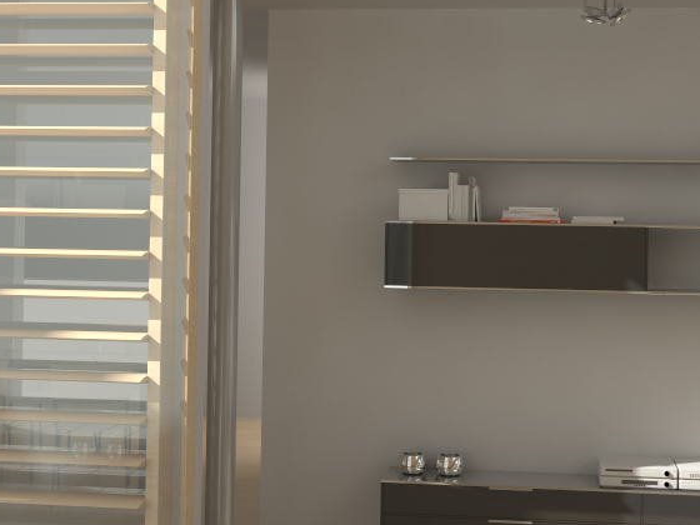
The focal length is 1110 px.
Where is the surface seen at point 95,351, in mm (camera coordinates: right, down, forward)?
(-765, 268, 3419)

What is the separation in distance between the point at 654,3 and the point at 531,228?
1212 millimetres

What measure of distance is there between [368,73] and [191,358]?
1.84 m

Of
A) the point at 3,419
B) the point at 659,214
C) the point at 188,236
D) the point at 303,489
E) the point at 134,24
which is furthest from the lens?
the point at 303,489

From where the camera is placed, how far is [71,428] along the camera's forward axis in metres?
3.27

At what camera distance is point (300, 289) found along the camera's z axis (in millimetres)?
5516

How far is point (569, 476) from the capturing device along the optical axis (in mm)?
5232

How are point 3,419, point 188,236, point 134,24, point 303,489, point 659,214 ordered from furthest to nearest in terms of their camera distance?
point 303,489 > point 659,214 > point 188,236 > point 134,24 > point 3,419

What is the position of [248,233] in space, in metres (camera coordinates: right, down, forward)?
(-0.86, -0.25, 9.48)

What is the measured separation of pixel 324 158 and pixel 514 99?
97 centimetres

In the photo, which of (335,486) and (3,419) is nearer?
(3,419)

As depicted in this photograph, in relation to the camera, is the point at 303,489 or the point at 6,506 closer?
the point at 6,506

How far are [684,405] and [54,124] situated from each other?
11.0 feet

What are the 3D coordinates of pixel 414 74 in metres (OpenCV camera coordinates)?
(0.32, -0.92, 5.39)

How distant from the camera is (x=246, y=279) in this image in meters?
9.49

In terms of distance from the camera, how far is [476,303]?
536 centimetres

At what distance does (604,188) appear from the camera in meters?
5.24

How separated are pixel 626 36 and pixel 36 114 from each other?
3154 mm

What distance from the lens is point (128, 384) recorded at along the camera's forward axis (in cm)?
368

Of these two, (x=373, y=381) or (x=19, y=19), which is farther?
(x=373, y=381)

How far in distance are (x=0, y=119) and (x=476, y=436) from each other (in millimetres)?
3205

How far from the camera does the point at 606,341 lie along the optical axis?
5254mm

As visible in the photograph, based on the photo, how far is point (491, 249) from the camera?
5.04 metres
